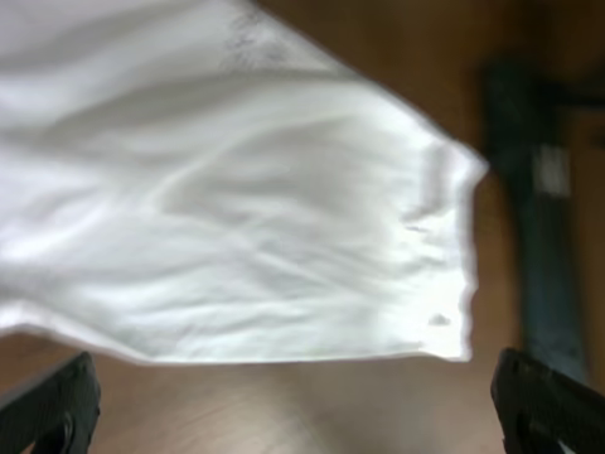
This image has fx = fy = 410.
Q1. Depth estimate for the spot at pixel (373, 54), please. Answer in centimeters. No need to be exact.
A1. 40 centimeters

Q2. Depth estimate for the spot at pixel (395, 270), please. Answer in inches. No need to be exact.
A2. 15 inches

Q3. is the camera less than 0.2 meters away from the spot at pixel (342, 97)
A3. No

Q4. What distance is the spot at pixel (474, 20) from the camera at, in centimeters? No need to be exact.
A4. 55 centimeters

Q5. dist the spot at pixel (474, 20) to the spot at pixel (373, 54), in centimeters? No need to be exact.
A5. 25 centimeters

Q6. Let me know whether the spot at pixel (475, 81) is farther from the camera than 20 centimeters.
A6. Yes

